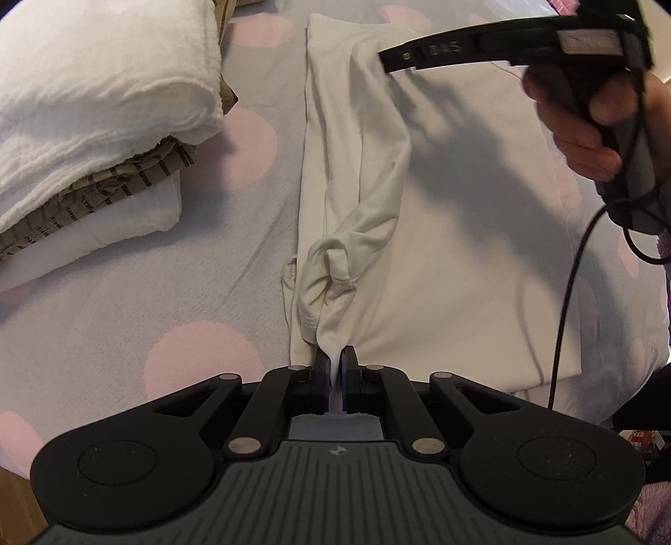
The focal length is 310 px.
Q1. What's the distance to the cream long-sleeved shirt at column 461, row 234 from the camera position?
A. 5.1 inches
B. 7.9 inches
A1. B

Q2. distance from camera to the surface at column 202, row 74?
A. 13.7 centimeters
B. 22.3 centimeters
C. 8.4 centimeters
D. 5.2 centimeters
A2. C

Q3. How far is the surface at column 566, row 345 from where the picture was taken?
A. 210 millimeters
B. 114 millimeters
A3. A

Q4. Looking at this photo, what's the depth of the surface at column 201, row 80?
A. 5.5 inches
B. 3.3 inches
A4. B

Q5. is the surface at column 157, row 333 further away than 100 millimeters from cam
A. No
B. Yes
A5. B

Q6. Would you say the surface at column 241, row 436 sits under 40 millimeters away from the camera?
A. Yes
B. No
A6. B

